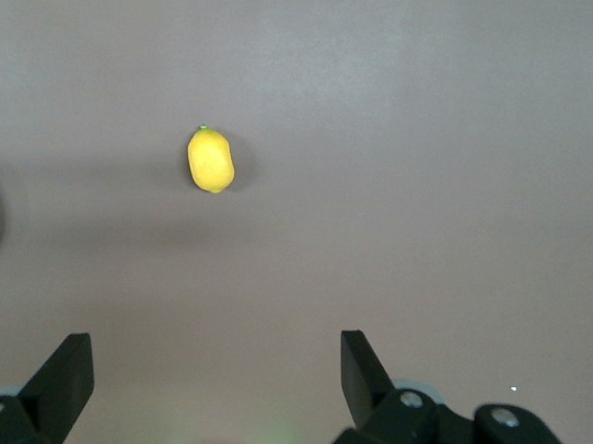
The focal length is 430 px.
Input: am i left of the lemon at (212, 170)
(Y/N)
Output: N
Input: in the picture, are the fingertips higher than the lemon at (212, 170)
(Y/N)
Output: N
